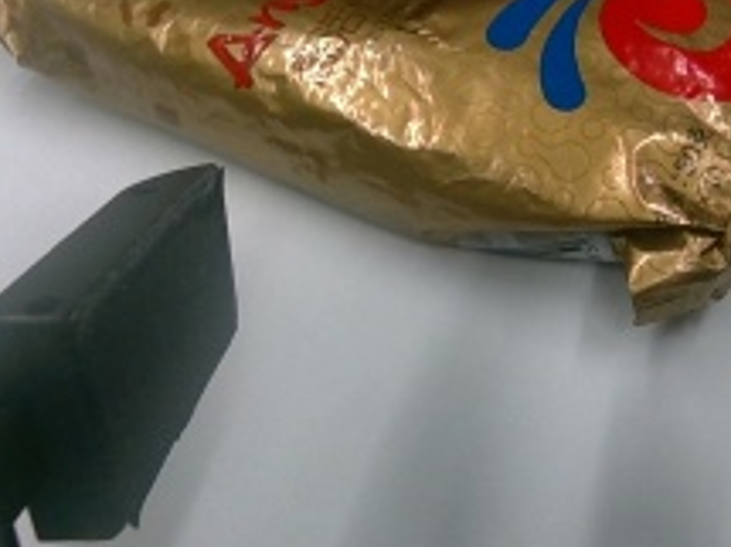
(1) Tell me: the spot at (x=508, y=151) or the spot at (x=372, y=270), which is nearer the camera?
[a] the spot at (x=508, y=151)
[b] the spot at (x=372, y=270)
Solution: a
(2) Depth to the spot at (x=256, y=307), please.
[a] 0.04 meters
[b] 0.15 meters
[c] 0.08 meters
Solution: b
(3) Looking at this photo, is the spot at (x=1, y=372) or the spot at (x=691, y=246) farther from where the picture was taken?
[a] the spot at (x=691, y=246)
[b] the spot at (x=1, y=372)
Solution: a
